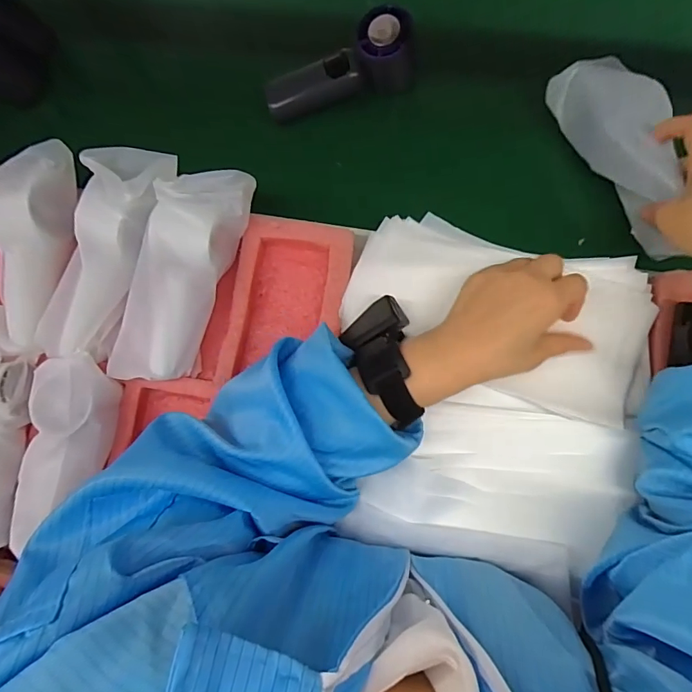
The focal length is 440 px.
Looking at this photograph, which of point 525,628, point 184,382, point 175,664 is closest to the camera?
point 175,664

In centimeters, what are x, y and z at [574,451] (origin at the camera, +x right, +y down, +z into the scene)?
(18.6, 8.6, 36.1)

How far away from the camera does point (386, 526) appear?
0.36 metres

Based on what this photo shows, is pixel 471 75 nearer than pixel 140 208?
No

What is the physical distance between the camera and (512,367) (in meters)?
0.33

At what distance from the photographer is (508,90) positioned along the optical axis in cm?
46.5

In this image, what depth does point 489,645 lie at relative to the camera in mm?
243

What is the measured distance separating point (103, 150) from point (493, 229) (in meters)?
0.37

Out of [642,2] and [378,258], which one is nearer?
[378,258]

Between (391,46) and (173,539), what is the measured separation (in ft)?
1.41

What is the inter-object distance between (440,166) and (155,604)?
462 millimetres

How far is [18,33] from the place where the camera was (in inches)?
17.40

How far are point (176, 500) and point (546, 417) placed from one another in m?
0.29

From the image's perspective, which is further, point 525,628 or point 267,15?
point 267,15

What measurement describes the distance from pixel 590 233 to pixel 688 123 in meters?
0.11

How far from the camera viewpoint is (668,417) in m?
0.30

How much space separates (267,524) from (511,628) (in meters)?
0.16

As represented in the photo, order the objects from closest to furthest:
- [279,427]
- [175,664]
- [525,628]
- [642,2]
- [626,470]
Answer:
[175,664], [525,628], [279,427], [626,470], [642,2]

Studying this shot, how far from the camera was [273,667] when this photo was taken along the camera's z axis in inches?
7.05

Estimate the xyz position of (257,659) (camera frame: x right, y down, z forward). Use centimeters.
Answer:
(-3.6, 12.7, 18.0)

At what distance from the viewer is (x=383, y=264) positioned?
1.294ft

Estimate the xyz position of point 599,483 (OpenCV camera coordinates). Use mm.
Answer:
(202, 110, 353)

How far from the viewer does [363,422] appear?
1.001 feet
